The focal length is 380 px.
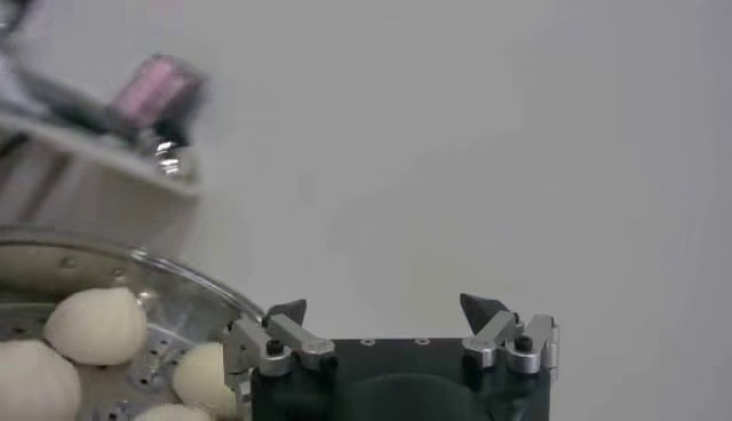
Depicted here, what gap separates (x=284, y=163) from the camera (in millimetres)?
829

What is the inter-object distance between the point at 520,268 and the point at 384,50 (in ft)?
1.78

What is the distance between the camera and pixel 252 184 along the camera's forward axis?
0.85 metres

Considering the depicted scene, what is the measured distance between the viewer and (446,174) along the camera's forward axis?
2.124ft

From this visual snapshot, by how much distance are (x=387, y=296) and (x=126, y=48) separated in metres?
1.33

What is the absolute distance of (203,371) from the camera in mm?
340

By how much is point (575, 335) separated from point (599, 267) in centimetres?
9.6

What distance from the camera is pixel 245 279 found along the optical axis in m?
0.77

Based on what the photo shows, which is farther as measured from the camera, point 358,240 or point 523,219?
point 358,240

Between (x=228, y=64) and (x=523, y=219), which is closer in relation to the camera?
(x=523, y=219)

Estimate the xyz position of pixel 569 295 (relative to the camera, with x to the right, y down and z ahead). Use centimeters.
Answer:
(26.6, 10.4, 49.8)

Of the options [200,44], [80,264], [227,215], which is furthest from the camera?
[200,44]

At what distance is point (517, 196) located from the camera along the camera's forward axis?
577 mm

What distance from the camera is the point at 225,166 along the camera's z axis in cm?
91.3

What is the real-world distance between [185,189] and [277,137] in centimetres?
25.5

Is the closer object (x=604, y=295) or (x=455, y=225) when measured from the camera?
(x=604, y=295)

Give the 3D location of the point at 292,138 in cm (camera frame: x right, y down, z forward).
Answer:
(-17.2, -17.6, 84.5)

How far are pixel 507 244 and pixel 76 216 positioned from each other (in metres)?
1.25

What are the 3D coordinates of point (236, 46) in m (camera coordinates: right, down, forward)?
(-0.380, -0.490, 1.073)

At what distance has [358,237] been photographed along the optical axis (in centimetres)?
68.3

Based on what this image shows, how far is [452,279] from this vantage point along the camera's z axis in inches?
22.92

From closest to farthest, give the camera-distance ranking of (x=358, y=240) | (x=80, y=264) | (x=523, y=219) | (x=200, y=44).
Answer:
1. (x=80, y=264)
2. (x=523, y=219)
3. (x=358, y=240)
4. (x=200, y=44)

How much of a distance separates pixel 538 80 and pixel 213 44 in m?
0.95
